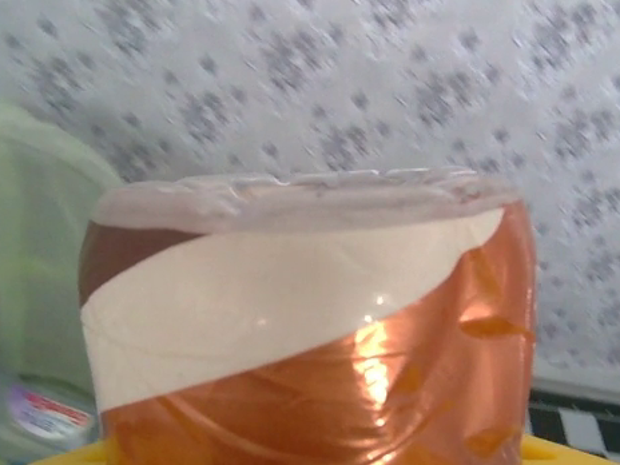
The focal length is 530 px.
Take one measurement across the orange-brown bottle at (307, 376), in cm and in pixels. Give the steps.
Real span ~ 5.6 cm
Edge pixels: (92, 376), (531, 376)
Span in the image = 531 - 92 = 439 px
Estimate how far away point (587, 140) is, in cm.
41.1
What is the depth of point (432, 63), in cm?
37.2
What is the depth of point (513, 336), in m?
0.066
